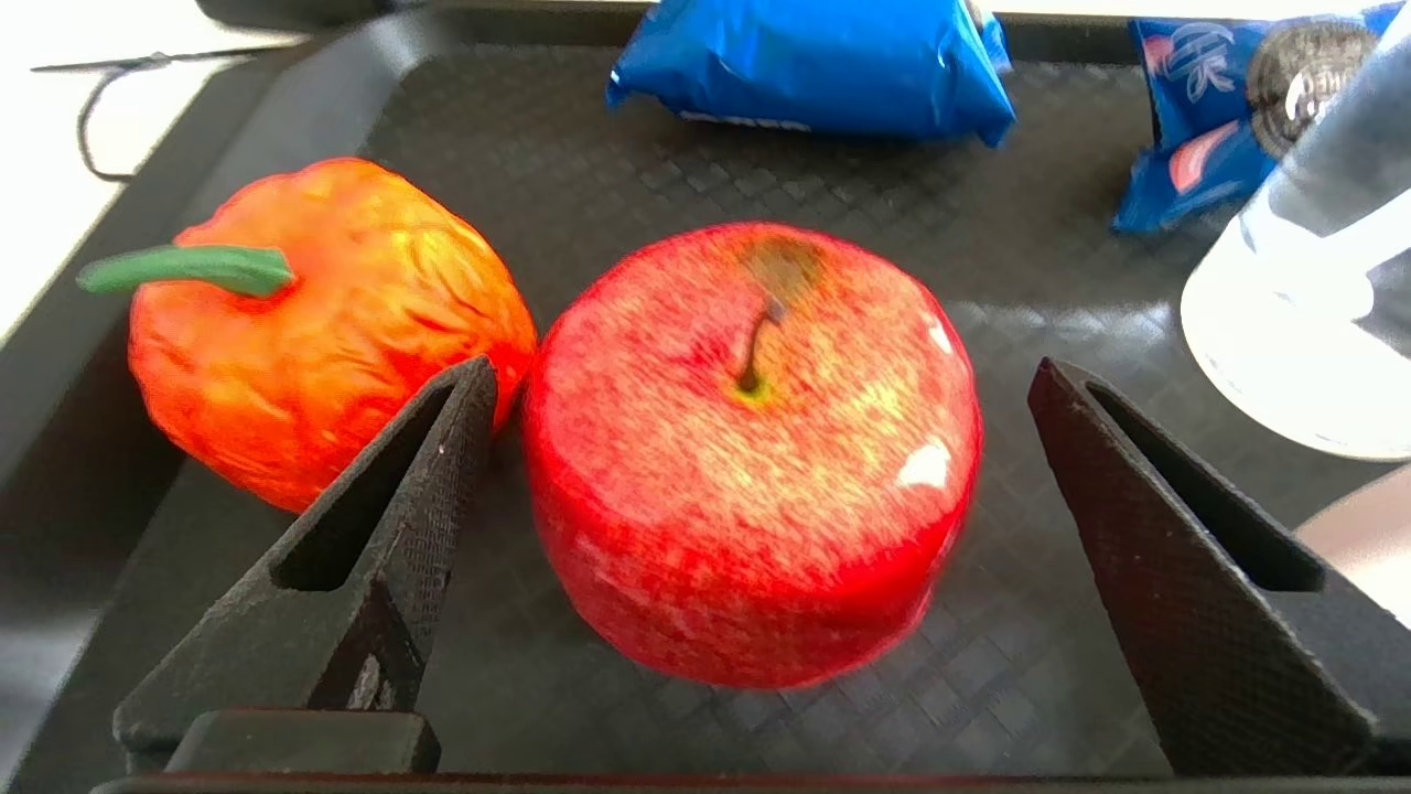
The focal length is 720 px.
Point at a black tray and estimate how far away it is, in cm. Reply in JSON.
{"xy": [992, 275], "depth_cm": 20.3}
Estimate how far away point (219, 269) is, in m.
0.135
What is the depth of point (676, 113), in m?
0.226
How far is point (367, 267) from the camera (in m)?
0.145
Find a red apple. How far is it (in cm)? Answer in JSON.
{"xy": [750, 452], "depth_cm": 10.1}
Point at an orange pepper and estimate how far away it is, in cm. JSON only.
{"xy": [321, 331], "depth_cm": 14.0}
